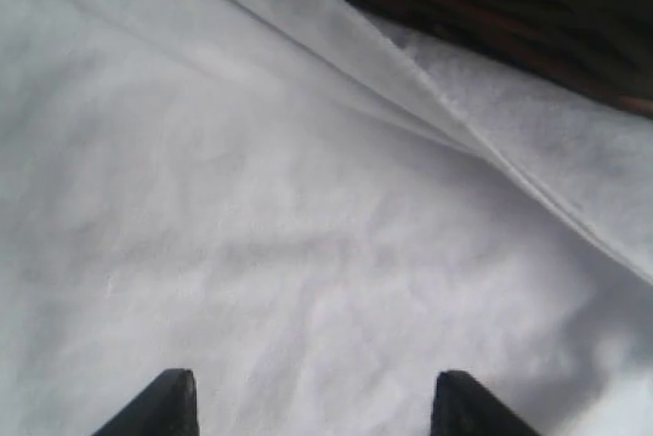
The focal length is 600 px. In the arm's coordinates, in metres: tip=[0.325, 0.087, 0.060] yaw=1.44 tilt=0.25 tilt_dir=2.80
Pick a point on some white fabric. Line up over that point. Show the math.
White fabric: pixel (168, 186)
Going straight down, the gripper lands at: (296, 321)
Offset right in the image ~ -0.040 m
Offset up in the image ~ 0.042 m
Image right, in the arm's axes = (cos(yaw), sin(yaw)) = (cos(1.44), sin(1.44)) = (0.130, 0.991)
Image up, in the arm's axes = (-sin(yaw), cos(yaw)) = (-0.991, 0.130)
Move = offset right * image right + offset up * image up = -0.040 * (0.130, 0.991) + 0.042 * (-0.991, 0.130) = (-0.047, -0.034) m
Target = tip + move = (0.325, 0.087) + (-0.047, -0.034) = (0.278, 0.053) m
Distance to move = sqrt((-0.047)**2 + (-0.034)**2) = 0.058 m
Lined up before the move (within 0.02 m)? 0.058 >= 0.02, so no
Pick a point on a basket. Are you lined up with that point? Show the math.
Basket: pixel (619, 40)
Going straight down, the gripper lands at: (296, 321)
Offset right in the image ~ 0.070 m
Offset up in the image ~ 0.078 m
Image right, in the arm's axes = (cos(yaw), sin(yaw)) = (cos(1.44), sin(1.44)) = (0.130, 0.991)
Image up, in the arm's axes = (-sin(yaw), cos(yaw)) = (-0.991, 0.130)
Move = offset right * image right + offset up * image up = 0.070 * (0.130, 0.991) + 0.078 * (-0.991, 0.130) = (-0.068, 0.080) m
Target = tip + move = (0.325, 0.087) + (-0.068, 0.080) = (0.257, 0.167) m
Distance to move = sqrt((-0.068)**2 + 0.080**2) = 0.105 m
Lined up (within 0.02 m)? 0.105 >= 0.02, so no
